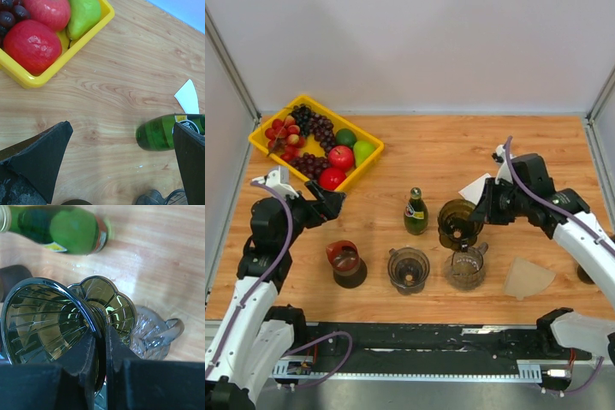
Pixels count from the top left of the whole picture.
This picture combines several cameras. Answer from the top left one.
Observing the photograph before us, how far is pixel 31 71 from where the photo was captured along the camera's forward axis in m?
0.28

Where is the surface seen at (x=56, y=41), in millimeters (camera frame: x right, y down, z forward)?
(-67, -89, 280)

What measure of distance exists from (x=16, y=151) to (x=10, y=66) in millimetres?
186

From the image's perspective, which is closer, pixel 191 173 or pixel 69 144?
pixel 191 173

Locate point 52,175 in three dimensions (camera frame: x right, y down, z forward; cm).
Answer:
(-3.1, 4.6, 11.9)

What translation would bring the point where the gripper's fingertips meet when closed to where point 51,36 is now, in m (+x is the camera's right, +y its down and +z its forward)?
(-0.087, -0.114, 0.126)

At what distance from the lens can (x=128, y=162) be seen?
0.36 metres

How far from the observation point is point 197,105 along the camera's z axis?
0.55m

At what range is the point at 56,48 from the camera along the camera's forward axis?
278 mm

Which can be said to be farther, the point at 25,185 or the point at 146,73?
the point at 146,73

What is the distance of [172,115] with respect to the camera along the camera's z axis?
0.33m

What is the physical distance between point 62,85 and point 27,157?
0.26 metres

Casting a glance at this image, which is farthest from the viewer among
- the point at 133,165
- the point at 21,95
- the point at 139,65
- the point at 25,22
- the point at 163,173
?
the point at 139,65

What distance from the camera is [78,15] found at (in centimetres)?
34.1

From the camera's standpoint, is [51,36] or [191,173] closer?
[191,173]

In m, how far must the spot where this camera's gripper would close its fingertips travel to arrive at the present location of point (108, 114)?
0.23

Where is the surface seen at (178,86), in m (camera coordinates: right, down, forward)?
(0.227, -0.049, 0.530)

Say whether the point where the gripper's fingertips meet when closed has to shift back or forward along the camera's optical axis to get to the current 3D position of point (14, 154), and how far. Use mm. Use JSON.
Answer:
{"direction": "back", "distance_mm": 64}

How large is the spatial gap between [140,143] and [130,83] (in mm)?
142

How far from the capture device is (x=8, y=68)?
0.818 ft

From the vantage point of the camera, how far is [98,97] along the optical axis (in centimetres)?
37.4

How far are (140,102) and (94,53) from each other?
154 mm

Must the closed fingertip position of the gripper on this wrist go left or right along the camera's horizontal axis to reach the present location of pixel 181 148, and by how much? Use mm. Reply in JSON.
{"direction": "right", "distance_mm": 41}

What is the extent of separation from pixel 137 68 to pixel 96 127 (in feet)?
0.65

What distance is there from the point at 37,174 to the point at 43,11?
271 mm

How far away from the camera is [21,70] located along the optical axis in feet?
0.82

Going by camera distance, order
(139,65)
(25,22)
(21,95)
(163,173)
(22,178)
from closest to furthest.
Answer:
1. (22,178)
2. (25,22)
3. (21,95)
4. (163,173)
5. (139,65)
